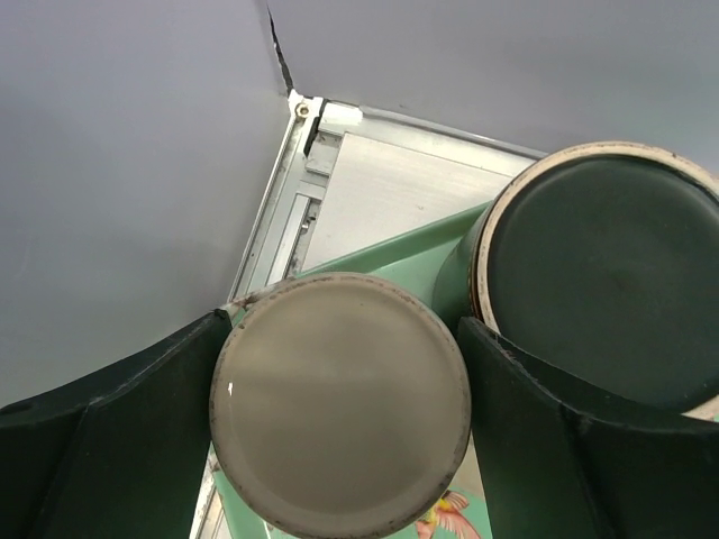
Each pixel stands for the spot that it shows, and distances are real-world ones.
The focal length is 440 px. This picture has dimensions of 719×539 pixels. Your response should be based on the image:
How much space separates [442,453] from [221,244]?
19.0cm

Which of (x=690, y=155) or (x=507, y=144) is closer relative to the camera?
(x=690, y=155)

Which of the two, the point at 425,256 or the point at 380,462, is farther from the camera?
the point at 425,256

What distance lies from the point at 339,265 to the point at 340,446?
15.8 centimetres

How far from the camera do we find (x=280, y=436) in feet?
0.357

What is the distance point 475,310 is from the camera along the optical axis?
15.3cm

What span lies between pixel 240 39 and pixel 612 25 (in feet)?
0.527

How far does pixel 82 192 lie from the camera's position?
0.137m

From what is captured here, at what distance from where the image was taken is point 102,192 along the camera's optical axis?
0.146 m

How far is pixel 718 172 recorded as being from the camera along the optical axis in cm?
25.0

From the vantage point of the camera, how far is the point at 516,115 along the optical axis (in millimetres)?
254

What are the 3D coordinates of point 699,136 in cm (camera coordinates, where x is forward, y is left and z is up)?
(22.4, -17.5, 7.1)

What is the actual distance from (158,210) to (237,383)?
0.104m

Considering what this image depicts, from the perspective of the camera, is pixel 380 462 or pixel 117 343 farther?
pixel 117 343

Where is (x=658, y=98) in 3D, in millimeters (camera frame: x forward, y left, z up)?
(205, -142, 83)

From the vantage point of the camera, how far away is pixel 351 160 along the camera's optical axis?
28.1 centimetres

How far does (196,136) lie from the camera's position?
19.5 cm

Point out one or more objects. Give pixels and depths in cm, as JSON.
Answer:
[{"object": "dark mug", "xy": [601, 281], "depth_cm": 14.9}, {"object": "tray", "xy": [382, 253], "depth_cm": 25.9}]
